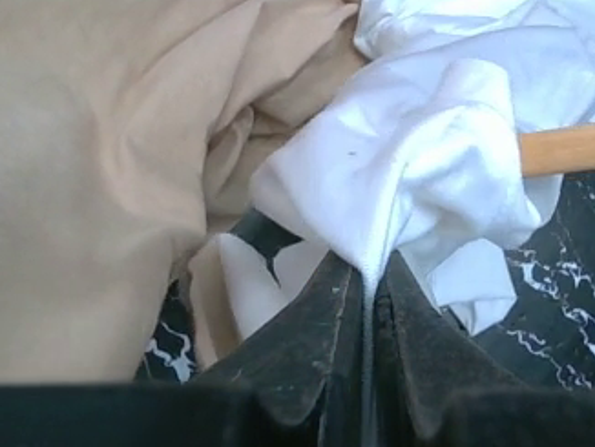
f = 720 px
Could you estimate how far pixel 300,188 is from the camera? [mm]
142 millimeters
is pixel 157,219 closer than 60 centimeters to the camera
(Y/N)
Y
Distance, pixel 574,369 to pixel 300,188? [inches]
17 inches
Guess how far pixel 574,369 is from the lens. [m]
0.50 meters
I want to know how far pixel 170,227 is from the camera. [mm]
315 millimeters
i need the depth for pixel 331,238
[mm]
128 millimeters
